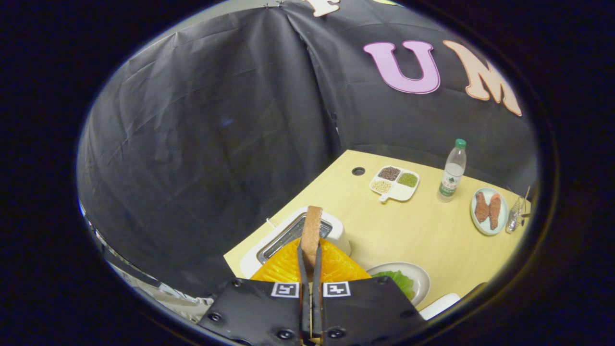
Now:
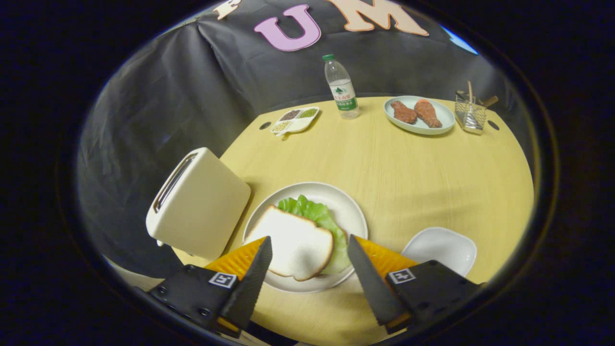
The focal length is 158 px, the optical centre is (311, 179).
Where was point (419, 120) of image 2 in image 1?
[487, 219]
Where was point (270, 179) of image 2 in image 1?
[370, 244]
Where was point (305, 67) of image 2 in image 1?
[411, 115]
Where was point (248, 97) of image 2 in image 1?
[339, 125]
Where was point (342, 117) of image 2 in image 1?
[438, 198]
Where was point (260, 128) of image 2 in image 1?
[353, 172]
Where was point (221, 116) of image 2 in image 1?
[307, 137]
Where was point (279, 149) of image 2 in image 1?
[379, 213]
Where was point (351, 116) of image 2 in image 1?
[445, 200]
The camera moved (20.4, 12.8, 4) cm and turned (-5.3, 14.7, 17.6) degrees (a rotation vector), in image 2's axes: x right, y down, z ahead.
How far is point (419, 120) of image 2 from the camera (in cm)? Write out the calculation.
In image 1: (487, 219)
Lens distortion: too large to triangulate
Depth by eye ≈ 32.5 cm
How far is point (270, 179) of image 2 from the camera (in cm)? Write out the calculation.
In image 1: (370, 244)
Lens distortion: too large to triangulate
Depth by eye ≈ 37.6 cm
